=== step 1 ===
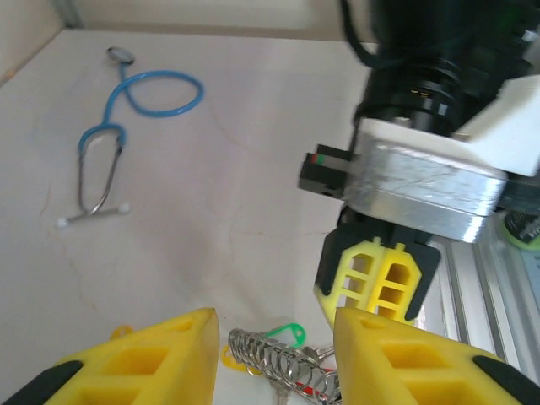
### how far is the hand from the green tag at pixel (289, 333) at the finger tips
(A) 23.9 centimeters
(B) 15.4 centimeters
A

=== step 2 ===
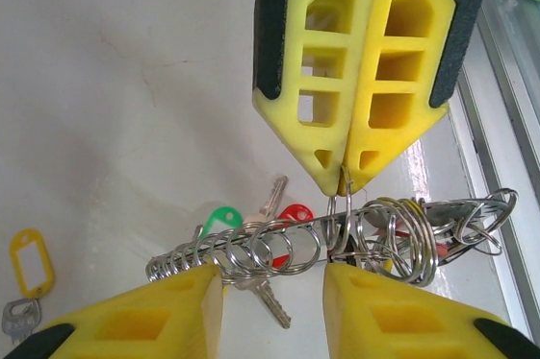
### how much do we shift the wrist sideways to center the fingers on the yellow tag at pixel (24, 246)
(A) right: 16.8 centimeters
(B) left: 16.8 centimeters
B

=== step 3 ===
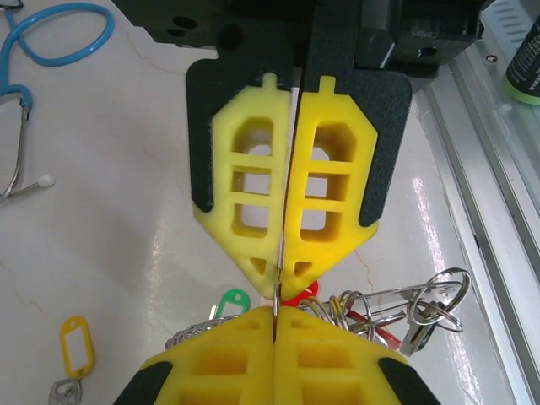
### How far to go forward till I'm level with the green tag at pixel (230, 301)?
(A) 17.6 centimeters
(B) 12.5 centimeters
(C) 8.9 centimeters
B

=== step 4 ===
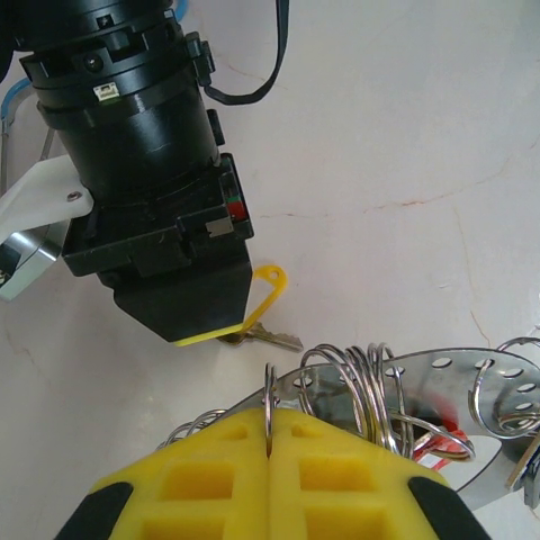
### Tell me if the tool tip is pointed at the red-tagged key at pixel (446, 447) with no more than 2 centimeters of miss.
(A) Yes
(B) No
B

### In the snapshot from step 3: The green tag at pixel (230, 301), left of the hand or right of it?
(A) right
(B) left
B

